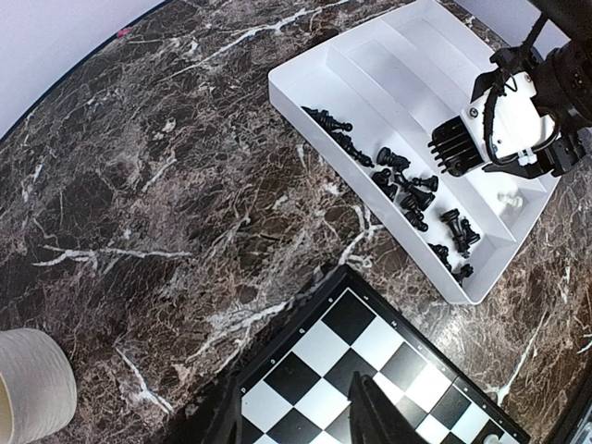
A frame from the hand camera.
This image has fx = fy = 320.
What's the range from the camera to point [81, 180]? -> About 262 millimeters from the camera.
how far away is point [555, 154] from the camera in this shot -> Depth: 164 millimeters.
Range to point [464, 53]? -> Around 318 millimeters.
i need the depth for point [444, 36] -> 325 millimeters or so.
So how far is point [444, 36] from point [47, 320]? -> ~547 millimeters
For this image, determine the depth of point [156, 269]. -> The depth is 248 millimeters.
